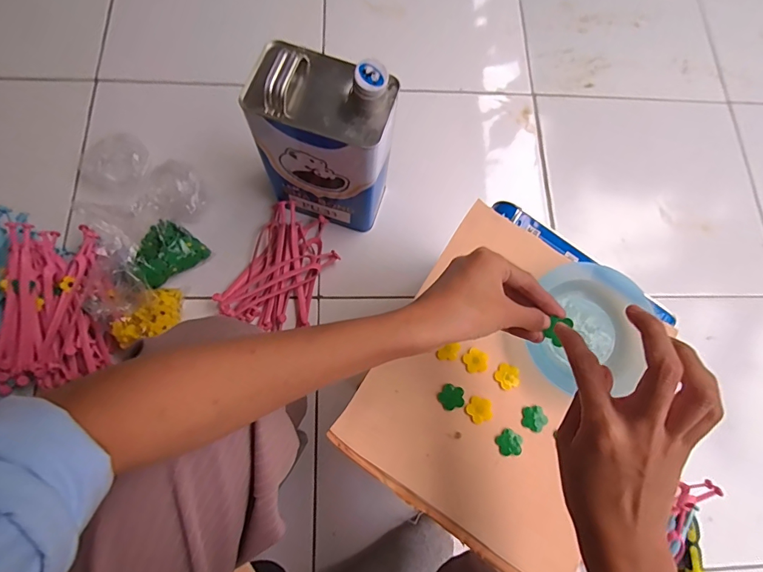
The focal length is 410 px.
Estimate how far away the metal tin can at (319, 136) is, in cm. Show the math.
Edge pixels: (334, 57), (298, 211)
Physical span ≈ 22.2 cm
Span in the image = √((334 − 298)² + (211 − 57)²) = 158 px
Depth = focal length × physical span / span in the image = 410 × 22.2 / 158 = 57.6 cm
